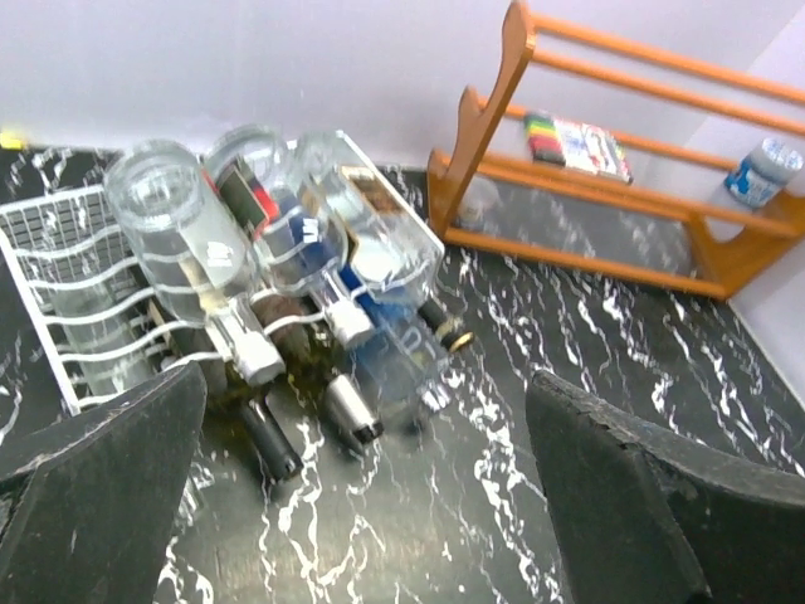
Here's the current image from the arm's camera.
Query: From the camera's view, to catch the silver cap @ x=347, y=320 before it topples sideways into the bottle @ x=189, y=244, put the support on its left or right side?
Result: left
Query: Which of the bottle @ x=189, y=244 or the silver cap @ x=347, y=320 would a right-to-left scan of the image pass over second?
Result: the bottle
